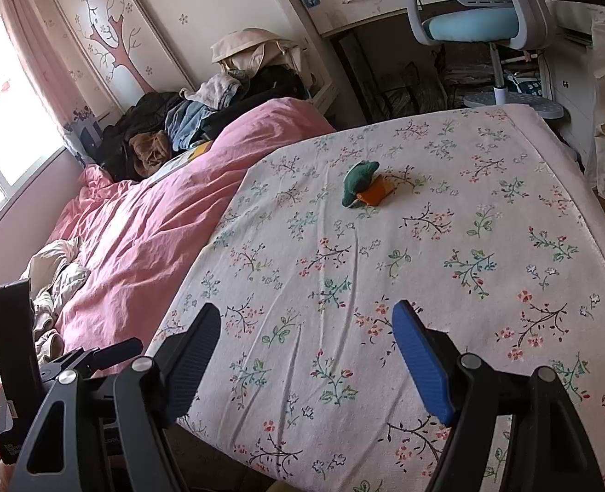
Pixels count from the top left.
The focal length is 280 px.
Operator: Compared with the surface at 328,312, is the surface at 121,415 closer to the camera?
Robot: Yes
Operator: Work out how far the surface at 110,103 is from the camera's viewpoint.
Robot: 1.298 meters
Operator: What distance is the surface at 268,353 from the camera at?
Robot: 0.241 meters
